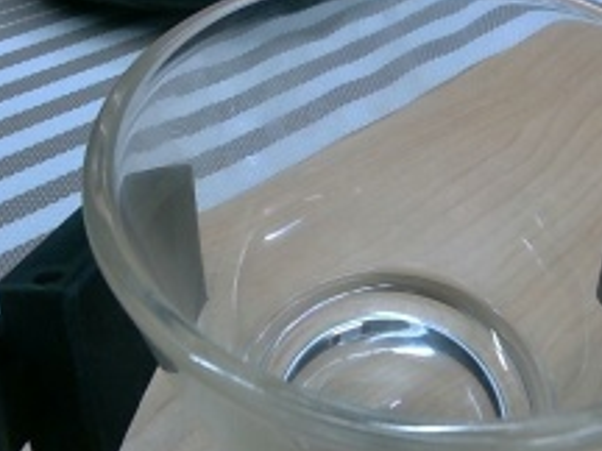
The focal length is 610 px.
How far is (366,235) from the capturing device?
0.514 ft

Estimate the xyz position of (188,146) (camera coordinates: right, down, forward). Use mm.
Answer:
(-19, -13, 101)

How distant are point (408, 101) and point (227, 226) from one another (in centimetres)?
4.8

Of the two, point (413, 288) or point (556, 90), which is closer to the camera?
point (556, 90)

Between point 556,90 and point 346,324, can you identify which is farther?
point 346,324

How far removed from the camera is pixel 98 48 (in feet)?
0.92

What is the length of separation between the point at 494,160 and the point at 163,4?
0.19 m

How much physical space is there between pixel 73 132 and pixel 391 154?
15.3cm

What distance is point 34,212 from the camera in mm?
217

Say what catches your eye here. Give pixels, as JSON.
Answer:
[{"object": "glass", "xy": [438, 271]}]

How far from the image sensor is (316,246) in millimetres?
157

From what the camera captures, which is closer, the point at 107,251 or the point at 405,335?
the point at 107,251

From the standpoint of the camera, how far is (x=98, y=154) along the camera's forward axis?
76 mm

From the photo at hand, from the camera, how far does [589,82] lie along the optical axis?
0.337ft

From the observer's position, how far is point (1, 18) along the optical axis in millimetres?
297

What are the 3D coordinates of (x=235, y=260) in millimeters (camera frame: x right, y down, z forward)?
(-15, 8, 139)

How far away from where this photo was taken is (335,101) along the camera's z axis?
0.419ft

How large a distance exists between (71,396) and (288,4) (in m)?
0.07
